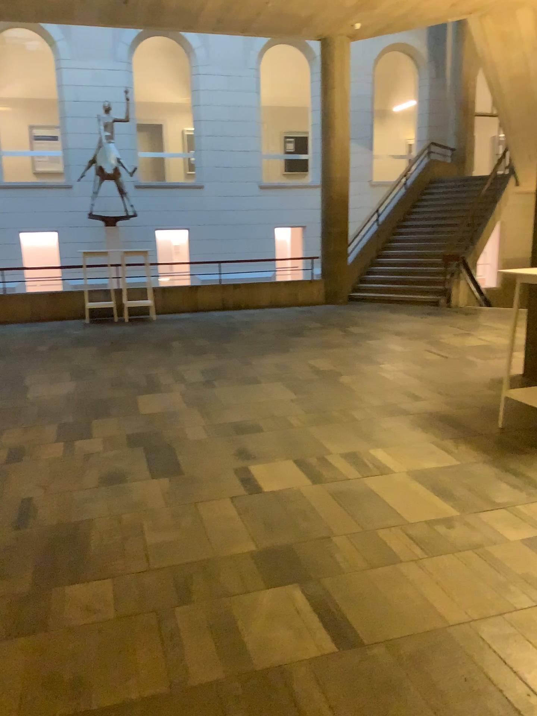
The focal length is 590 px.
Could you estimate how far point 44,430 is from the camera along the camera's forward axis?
14.9 feet

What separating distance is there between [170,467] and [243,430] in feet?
2.65

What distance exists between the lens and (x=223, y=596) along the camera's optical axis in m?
2.49

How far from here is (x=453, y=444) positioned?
412 centimetres

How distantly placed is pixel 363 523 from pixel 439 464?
95 centimetres

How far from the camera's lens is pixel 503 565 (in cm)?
266

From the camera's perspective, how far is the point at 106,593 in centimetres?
252

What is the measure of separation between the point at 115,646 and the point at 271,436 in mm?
2324

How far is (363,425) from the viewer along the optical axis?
4.57 meters

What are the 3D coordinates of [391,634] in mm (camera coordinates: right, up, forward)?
(467, -1070, 2232)

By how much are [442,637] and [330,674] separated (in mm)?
465

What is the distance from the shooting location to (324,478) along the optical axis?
12.0 feet

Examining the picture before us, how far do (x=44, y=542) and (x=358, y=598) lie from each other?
1555mm

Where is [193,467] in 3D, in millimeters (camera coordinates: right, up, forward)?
(-484, -761, 3865)

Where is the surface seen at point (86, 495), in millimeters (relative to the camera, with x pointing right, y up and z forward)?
(-1051, -843, 3455)

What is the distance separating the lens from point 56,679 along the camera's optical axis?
6.68 ft

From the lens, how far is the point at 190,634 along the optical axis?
7.40 feet
